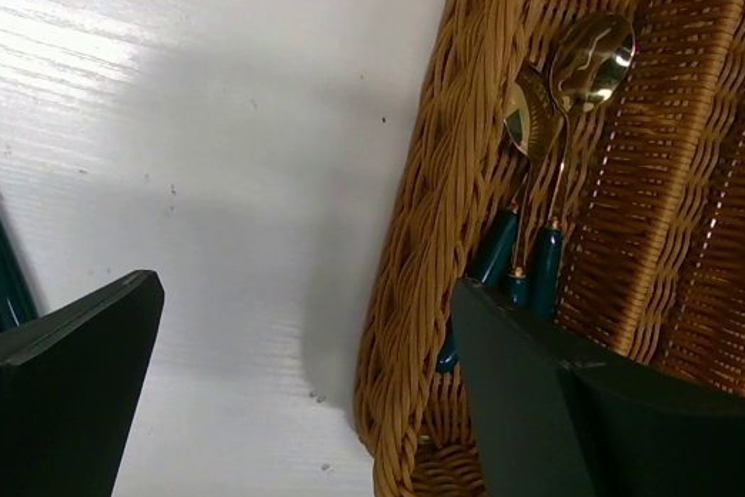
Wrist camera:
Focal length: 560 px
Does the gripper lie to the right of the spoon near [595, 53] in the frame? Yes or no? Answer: no
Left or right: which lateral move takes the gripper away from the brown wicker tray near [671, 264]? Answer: left
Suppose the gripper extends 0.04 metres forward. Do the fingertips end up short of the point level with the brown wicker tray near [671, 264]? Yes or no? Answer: yes
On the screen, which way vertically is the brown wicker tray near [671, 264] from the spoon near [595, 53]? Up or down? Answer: down
